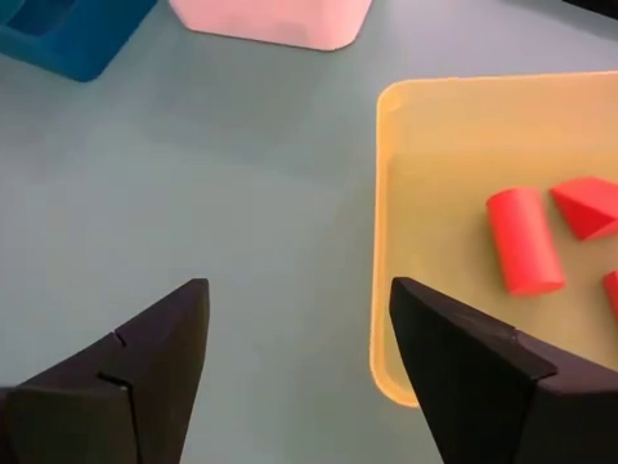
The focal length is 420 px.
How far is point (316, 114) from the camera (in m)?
0.344
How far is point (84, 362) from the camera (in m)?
0.064
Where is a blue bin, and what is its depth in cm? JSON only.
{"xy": [65, 36], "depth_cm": 36.1}
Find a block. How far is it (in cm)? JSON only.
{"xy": [603, 206], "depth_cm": 24.4}
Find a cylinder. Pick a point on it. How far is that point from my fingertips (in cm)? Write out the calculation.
Where the fingertips would meet: pixel (310, 302), depth ≈ 10.9 cm
Cylinder: pixel (525, 250), depth ≈ 24.7 cm
Ahead = object depth - fingertip depth = 24.7 - 10.9 = 13.8 cm
Right of the fingertips ≈ 14.0 cm
Down from the fingertips ≈ -0.7 cm
Distance = √(ahead² + right² + down²) = √(13.8² + 14.0² + (-0.7)²) = 19.7 cm
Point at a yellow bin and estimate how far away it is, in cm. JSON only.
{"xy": [486, 134], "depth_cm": 29.1}
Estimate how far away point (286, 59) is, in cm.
37.1
